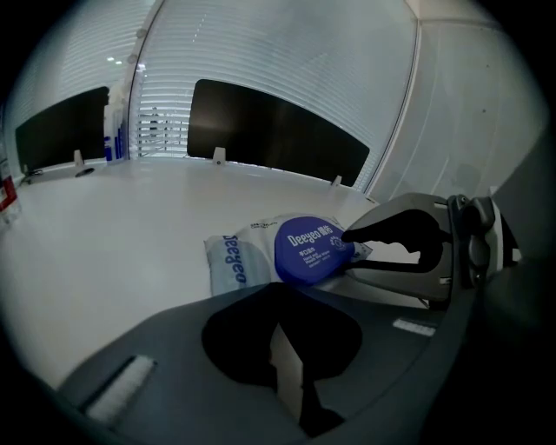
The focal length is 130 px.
> How much distance lies between point (292,242) and the round blue lid @ (308,253), point to point? (in m)
About 0.019 metres
> What's the camera's distance to the round blue lid @ (308,253)? (in m)
About 0.125 metres
> Find the distance between point (241,110) and the camera. (in m)
About 0.310 metres
